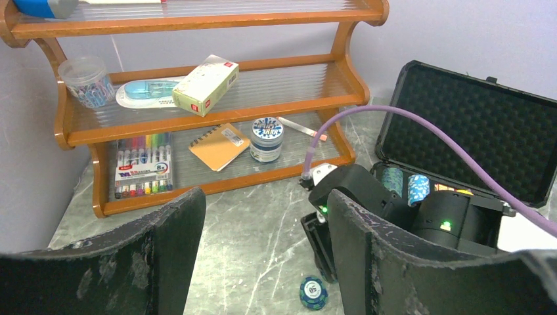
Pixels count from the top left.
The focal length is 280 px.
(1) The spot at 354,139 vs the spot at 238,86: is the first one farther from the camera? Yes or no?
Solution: yes
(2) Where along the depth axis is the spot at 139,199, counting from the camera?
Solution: Somewhere near 49.0 centimetres.
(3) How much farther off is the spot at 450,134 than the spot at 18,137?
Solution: It's 16.9 centimetres deeper.
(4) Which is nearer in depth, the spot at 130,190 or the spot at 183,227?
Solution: The spot at 183,227, I think.
